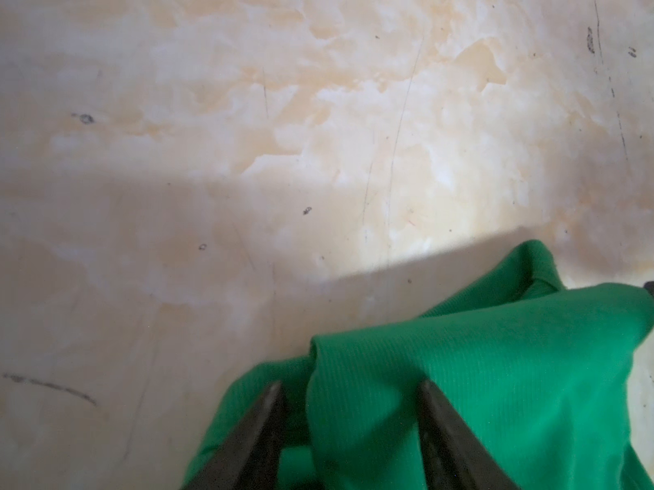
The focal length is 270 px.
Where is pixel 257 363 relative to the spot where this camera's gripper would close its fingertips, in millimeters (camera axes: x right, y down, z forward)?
(-33, -9, 11)

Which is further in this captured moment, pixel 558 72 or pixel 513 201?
pixel 558 72

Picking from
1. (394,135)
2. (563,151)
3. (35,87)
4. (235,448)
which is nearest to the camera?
(235,448)

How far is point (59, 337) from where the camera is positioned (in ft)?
0.291

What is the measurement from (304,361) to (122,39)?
125mm

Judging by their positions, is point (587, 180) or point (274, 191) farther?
point (587, 180)

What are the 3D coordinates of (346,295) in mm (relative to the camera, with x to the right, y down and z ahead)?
(9, 20, 119)

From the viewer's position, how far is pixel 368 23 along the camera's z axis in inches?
5.36

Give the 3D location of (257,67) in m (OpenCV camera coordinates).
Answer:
(-0.028, -0.069, 0.116)

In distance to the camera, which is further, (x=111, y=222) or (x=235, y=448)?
(x=111, y=222)

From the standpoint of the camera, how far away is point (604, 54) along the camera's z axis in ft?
0.715

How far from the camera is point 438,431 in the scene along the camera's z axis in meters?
0.072

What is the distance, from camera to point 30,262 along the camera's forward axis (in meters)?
0.088

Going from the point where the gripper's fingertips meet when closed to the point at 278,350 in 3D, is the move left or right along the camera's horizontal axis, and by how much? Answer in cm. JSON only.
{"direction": "left", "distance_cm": 2.5}

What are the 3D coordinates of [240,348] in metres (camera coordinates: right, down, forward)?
(-0.031, 0.035, 0.104)

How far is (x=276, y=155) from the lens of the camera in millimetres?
115

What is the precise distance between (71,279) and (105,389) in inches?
1.30

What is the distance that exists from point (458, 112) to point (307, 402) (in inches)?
6.18

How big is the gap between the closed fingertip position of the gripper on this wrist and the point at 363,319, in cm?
3.4

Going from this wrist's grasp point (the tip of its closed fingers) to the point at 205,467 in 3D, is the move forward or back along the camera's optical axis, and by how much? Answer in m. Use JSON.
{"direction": "back", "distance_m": 0.032}

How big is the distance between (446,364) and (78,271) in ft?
0.403

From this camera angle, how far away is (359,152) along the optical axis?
0.128 m

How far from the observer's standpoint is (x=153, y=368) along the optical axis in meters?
0.095

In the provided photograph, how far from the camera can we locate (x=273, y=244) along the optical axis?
0.365 ft

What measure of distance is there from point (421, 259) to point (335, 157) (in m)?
0.062

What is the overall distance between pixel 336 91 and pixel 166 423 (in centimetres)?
13.7

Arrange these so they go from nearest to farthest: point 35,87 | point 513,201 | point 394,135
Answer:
point 35,87
point 394,135
point 513,201
